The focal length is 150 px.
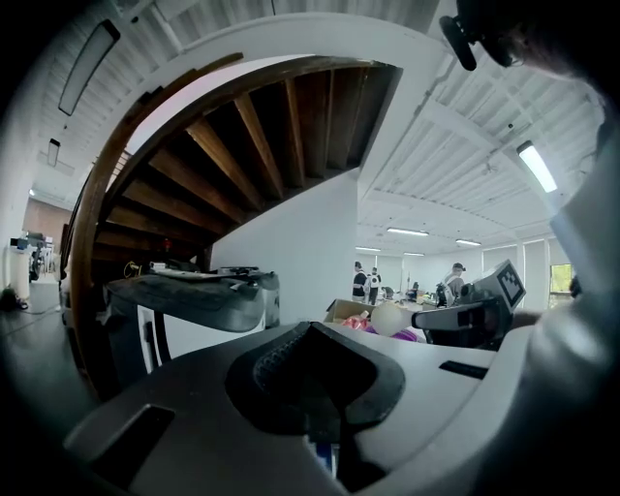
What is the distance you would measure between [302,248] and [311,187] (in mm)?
734

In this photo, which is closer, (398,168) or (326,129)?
(326,129)

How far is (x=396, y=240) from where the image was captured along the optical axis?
386.4cm

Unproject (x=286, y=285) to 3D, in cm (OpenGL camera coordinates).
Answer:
(-24.9, -39.9, -162.8)

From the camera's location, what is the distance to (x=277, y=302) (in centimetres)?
128.4

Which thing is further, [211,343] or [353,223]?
[353,223]

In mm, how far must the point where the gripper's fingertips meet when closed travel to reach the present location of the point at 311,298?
1594

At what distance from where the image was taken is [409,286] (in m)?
4.090

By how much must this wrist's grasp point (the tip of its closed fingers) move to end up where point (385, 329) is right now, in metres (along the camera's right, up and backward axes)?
(0.095, -0.054, -0.060)

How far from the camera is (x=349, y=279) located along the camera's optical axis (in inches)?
65.24

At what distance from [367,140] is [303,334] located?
6.052ft

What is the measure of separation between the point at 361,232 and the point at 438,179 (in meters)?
2.312

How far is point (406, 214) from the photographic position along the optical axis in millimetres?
2868

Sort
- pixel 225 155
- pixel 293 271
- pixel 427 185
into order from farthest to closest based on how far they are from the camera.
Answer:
pixel 427 185 → pixel 293 271 → pixel 225 155

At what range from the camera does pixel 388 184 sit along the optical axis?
2.114m

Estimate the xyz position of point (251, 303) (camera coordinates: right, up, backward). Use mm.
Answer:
(-203, -192, -489)

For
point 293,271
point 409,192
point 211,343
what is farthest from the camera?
point 409,192

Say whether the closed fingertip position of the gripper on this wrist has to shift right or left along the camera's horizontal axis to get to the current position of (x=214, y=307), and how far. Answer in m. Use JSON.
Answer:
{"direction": "left", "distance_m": 0.290}

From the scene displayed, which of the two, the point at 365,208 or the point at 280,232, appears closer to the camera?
the point at 280,232

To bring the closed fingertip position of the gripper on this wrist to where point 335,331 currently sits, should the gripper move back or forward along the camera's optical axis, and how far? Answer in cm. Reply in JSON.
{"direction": "back", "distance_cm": 1.8}

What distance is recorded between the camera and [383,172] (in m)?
1.559

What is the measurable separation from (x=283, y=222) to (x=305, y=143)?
0.864 m

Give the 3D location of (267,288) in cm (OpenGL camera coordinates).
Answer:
(-32.1, -30.4, -112.7)

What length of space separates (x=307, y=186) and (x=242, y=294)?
1.497 m

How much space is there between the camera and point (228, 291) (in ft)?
1.601

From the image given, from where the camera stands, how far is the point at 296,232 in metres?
1.670

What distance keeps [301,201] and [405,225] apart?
317.9 cm
